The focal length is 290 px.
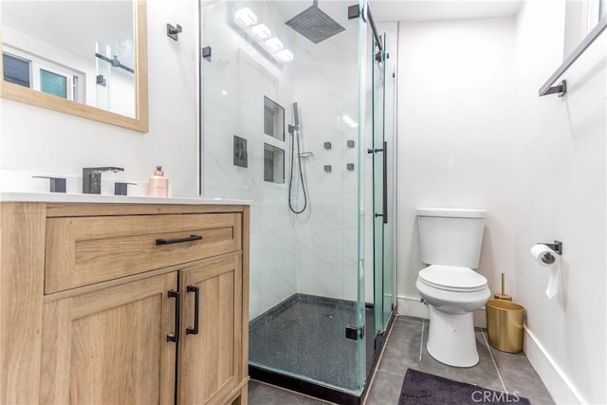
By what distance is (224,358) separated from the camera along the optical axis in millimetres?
1018

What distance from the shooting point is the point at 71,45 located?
1028 millimetres

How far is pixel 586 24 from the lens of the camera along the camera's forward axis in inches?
51.1

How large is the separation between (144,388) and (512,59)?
2837 mm

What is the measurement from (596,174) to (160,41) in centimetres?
189

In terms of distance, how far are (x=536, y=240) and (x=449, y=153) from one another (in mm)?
864

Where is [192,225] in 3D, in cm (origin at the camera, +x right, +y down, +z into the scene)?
(-34, 7, 89)

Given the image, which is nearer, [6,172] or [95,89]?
[6,172]

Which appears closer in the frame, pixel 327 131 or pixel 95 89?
pixel 95 89

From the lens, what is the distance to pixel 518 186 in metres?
2.02

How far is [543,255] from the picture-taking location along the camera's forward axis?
135 centimetres

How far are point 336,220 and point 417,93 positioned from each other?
1243mm

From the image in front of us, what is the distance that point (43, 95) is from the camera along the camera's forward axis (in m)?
0.93

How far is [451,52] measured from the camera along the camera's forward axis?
2.27 metres

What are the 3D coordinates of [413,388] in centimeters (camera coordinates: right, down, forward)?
(54, 91, 143)

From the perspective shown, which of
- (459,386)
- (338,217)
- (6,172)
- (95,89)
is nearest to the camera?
(6,172)

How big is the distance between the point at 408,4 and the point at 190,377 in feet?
8.45

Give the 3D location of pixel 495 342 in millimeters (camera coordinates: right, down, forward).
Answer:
(1216, 889, 1847)

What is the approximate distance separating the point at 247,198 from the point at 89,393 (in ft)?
4.51

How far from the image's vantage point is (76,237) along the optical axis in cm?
60

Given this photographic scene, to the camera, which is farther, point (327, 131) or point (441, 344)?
point (327, 131)

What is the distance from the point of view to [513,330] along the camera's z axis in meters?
1.78

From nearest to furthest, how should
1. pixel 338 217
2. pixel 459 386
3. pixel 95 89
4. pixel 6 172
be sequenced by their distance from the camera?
pixel 6 172
pixel 95 89
pixel 459 386
pixel 338 217
